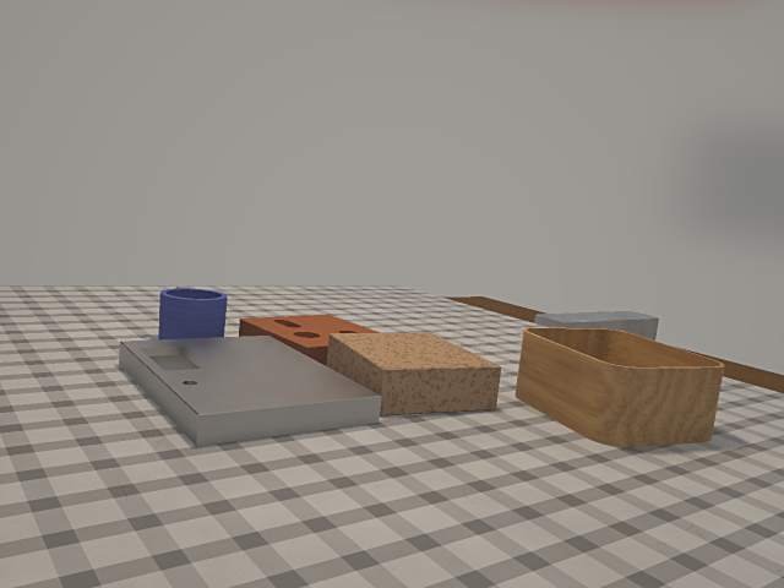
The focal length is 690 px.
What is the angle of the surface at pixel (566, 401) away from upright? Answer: 0°.
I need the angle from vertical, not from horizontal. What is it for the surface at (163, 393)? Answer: 1°.
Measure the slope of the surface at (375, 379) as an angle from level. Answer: 90°.
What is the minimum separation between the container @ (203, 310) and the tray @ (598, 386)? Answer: 0.24 m.
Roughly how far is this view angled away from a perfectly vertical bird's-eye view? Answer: 82°.
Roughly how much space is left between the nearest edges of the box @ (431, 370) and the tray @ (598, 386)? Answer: 0.03 m.
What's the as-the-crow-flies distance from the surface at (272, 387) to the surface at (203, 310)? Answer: 0.15 m.
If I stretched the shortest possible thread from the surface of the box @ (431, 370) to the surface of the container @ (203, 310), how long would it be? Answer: 0.10 m.
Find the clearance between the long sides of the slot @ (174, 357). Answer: 0.03 m.
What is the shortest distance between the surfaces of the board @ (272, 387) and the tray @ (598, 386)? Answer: 0.12 m.
